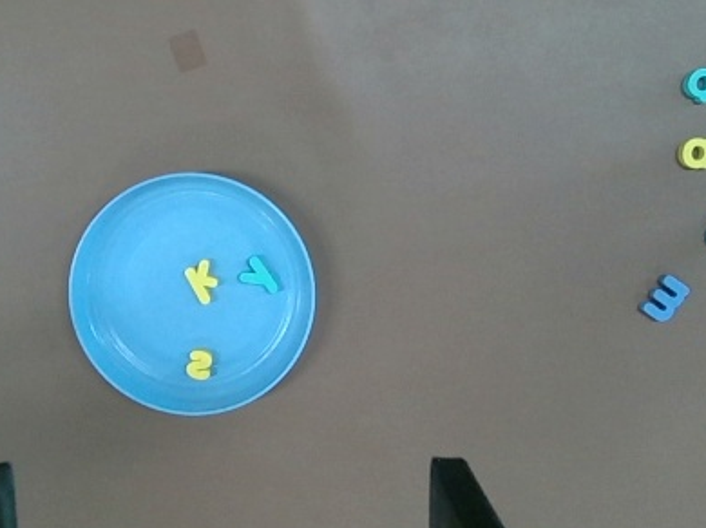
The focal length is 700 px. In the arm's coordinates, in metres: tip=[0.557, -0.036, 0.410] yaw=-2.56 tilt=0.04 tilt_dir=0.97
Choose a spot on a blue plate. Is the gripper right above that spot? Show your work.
Blue plate: pixel (185, 344)
Going straight down, the gripper lands at: (275, 234)
Error right in the picture ≈ -0.076 m
Error up in the picture ≈ -0.092 m
Picture right, in the arm's axes = (cos(yaw), sin(yaw)) = (cos(-2.56), sin(-2.56)) = (-0.836, -0.549)
Picture up, in the arm's axes = (-sin(yaw), cos(yaw)) = (0.549, -0.836)
Move = error right × picture right + error up × picture up = -0.076 × (-0.836, -0.549) + (-0.092) × (0.549, -0.836) = (0.013, 0.119) m
New position = tip + move = (0.557, -0.036) + (0.013, 0.119) = (0.570, 0.083) m
Length of the move = √(0.013² + 0.119²) = 0.120 m
Lined up (within 0.02 m)? 0.120 ≥ 0.02, so no
